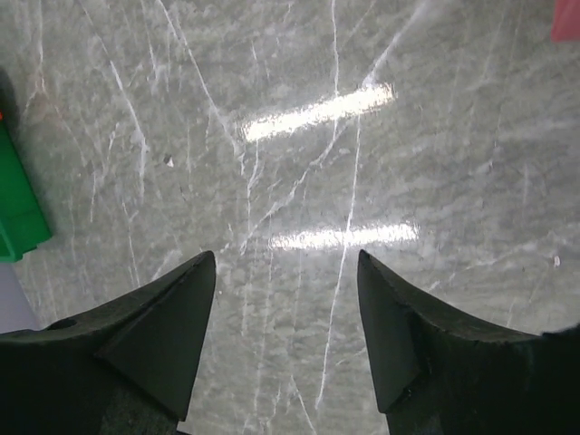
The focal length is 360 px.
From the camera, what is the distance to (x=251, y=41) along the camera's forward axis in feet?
1.00

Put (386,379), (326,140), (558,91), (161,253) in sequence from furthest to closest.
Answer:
(161,253) > (326,140) > (558,91) > (386,379)

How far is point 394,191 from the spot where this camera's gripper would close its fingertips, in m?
0.17

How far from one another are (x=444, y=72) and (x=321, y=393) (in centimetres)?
34.5

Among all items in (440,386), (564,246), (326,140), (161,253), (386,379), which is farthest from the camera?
(161,253)

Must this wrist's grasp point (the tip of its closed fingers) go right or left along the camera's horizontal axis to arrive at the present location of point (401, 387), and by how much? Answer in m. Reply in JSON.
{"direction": "right", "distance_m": 0.030}

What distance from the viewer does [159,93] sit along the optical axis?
1.213ft

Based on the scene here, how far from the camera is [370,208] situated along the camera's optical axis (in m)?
0.30

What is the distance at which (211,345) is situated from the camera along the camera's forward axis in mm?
463

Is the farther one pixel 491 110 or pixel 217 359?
pixel 217 359

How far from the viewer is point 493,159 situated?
0.817 ft

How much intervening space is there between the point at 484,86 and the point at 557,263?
0.14 m

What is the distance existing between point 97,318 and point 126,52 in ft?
1.24

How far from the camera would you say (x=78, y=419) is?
0.205 ft

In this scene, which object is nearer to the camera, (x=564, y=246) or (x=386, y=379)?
(x=386, y=379)

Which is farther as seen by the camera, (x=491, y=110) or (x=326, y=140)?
(x=326, y=140)

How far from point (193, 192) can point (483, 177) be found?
283 mm

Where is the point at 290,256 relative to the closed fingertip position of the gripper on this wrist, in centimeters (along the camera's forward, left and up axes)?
(20.9, 0.1, -2.3)

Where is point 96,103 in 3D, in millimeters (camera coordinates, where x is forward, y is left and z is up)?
(418, 238, 133)

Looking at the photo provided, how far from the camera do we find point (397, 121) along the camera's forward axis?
0.889 feet

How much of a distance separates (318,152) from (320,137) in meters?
0.01

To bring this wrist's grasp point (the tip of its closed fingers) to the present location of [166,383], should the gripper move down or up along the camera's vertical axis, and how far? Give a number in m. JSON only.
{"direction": "down", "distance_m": 0.027}

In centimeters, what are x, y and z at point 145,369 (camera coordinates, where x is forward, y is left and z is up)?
(8.2, 3.5, -3.6)

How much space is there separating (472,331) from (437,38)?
0.23m

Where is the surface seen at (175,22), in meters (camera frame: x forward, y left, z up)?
(0.333, 0.115, 0.183)

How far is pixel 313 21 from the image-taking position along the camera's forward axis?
276mm

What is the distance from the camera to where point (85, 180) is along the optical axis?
1.562 ft
